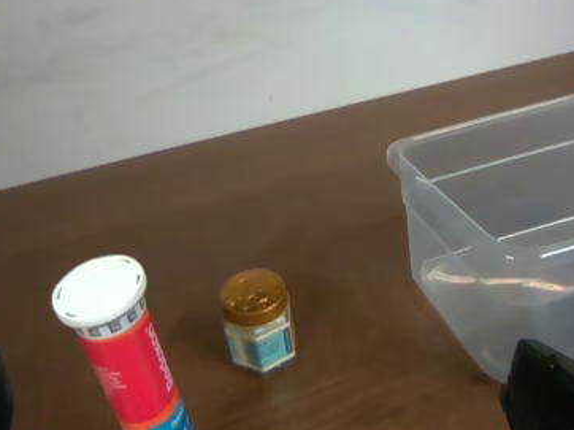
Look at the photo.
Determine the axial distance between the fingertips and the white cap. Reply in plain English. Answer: 73 mm forward.
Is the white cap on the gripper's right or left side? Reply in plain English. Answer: I'm going with left.
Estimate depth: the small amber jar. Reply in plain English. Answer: The camera is 291 mm from the small amber jar.
